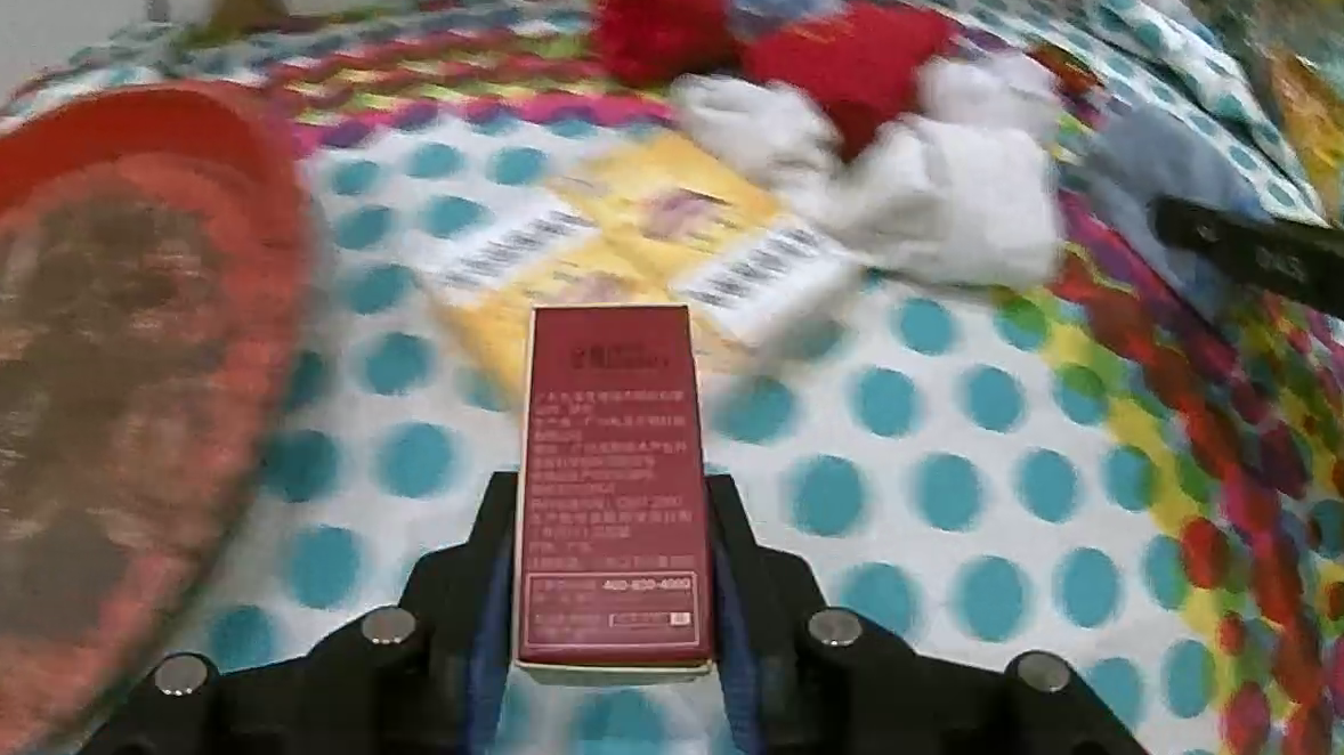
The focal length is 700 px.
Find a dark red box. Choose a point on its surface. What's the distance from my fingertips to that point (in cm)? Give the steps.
Where the fingertips would meet: at (607, 487), depth: about 13.1 cm
Dark red box: at (613, 477), depth: about 10.3 cm
Forward = object depth - fingertip depth = 10.3 - 13.1 = -2.8 cm
Right of the fingertips: about 0.1 cm
Down from the fingertips: about -0.9 cm
Straight-line distance = sqrt(forward^2 + right^2 + down^2) = sqrt((-2.8)^2 + 0.1^2 + (-0.9)^2) = 2.9 cm
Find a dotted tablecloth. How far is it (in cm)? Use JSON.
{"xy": [907, 488], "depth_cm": 17.8}
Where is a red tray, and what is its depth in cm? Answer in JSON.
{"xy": [17, 408], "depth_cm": 19.6}
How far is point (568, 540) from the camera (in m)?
0.10
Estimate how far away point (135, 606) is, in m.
0.12
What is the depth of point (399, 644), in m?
0.07
